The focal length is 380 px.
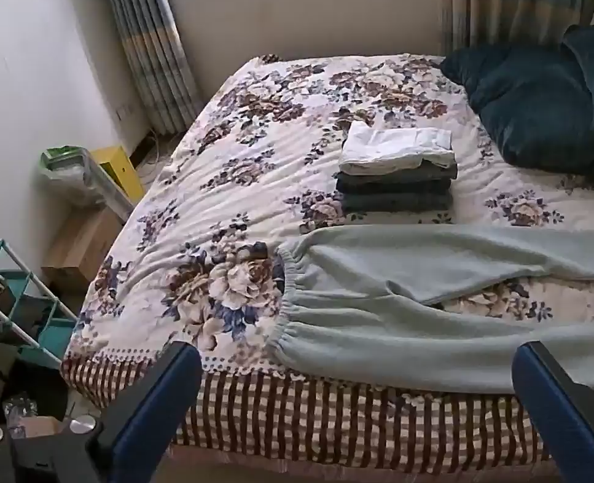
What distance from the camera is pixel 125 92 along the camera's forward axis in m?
2.218

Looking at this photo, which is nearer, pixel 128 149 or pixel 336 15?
pixel 336 15

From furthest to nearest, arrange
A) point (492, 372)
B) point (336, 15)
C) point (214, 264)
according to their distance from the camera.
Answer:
point (336, 15) → point (214, 264) → point (492, 372)

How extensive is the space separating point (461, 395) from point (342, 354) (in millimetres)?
254

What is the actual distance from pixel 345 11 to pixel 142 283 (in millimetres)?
1718

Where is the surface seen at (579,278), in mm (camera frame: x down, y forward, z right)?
(98, 744, 690)

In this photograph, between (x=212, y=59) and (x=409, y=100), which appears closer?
(x=409, y=100)

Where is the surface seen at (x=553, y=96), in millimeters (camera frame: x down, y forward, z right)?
(-477, 955, 815)

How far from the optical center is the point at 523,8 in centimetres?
140.0

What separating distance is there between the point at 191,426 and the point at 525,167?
1199 millimetres

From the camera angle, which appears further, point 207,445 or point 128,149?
point 128,149

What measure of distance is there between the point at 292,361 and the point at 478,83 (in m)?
1.235

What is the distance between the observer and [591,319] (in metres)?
0.670

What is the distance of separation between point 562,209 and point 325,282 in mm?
728

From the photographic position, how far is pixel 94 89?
1.950 meters

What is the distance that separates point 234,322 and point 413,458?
0.500 m

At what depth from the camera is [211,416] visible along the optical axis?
0.730 meters

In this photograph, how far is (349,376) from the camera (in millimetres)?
716

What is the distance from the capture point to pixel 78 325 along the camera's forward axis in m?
1.002

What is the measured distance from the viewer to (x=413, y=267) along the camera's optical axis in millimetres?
888

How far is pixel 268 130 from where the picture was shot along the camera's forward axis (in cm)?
140.4

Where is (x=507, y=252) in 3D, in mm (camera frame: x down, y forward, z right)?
(29, 842, 520)

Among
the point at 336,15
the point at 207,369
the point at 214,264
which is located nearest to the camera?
the point at 207,369
